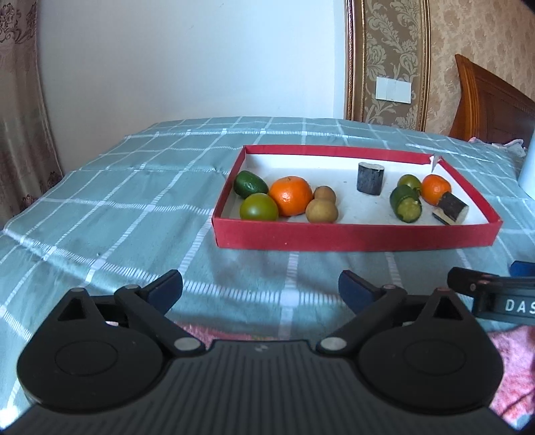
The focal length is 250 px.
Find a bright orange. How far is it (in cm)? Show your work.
Location: (292, 195)
Opposite edges: (282, 178), (302, 213)
Size in pixels = sqrt((302 - 282)^2 + (213 - 178)^2) = 40 px
Real size ≈ 4.0 cm
Distance from the camera = focal length * real size / size in pixels = 250 * 4.0 / 40 = 25.0 cm
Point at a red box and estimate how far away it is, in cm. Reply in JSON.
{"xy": [234, 233], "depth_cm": 20.9}
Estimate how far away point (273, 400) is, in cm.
4.1
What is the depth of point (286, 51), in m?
0.767
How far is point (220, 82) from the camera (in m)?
0.810
